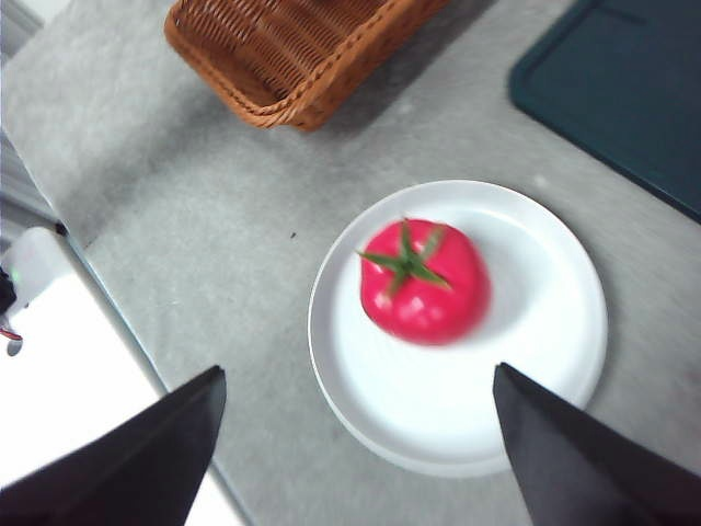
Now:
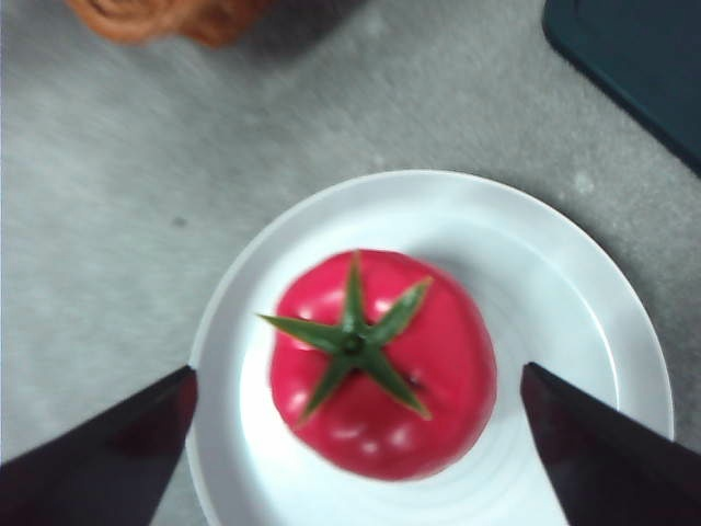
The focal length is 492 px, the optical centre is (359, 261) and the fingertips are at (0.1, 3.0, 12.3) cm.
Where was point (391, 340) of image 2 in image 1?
[428, 259]
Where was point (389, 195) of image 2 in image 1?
[422, 199]
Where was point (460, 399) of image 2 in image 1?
[468, 286]
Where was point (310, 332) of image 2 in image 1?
[383, 260]
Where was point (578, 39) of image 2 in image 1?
[529, 100]
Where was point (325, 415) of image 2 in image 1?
[395, 304]
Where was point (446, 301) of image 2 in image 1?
[457, 239]
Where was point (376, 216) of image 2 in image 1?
[415, 213]
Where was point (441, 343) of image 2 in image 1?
[456, 258]
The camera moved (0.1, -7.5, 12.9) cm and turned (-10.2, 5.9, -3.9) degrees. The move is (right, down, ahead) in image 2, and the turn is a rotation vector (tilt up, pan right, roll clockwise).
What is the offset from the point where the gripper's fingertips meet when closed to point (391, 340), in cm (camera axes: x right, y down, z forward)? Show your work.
In image 1: (428, 259)
Lens distortion: small
With the camera's turn undone = (428, 259) rotated by (10.2, -5.9, 3.9) degrees = (380, 174)
Disparity in y = 174 - 340 = -166 px
Pixels from centre = 174 - 261 = -87 px
Depth = (focal length × move down - pixels from centre × move ahead) / disparity = (492 × (-7.5) - (-87) × 12.9) / (-166) = (-3690 - (-1122.3)) / (-166) = -2567.7 / (-166) = 15.5 cm
Right of the camera = (x - centre x) × depth / focal length = (391 - 359) × 15.5 / 492 = 1.0 cm
Down from the camera = (y - centre y) × depth / focal length = (340 - 261) × 15.5 / 492 = 2.5 cm
Offset = (right, down, depth) - fingertips = (1.0, 2.5, 15.5) - (0.1, 3.0, 12.3) = (0.9, -0.5, 3.2) cm
Would the fingertips close on that exact spot? no
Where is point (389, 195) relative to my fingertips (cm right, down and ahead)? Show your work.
In image 1: (422, 199)
Lens distortion: small
With the camera's turn undone = (422, 199) rotated by (10.2, -5.9, 3.9) degrees = (380, 111)
Disparity in y = 111 - 195 = -84 px
Pixels from centre = 111 - 261 = -150 px
Depth = (focal length × move down - pixels from centre × move ahead) / disparity = (492 × (-7.5) - (-150) × 12.9) / (-84) = (-3690 - (-1935)) / (-84) = -1755 / (-84) = 20.9 cm
Right of the camera = (x - centre x) × depth / focal length = (389 - 359) × 20.9 / 492 = 1.3 cm
Down from the camera = (y - centre y) × depth / focal length = (195 - 261) × 20.9 / 492 = -2.8 cm
Offset = (right, down, depth) - fingertips = (1.3, -2.8, 20.9) - (0.1, 3.0, 12.3) = (1.2, -5.8, 8.6) cm
Would the fingertips close on that exact spot? no
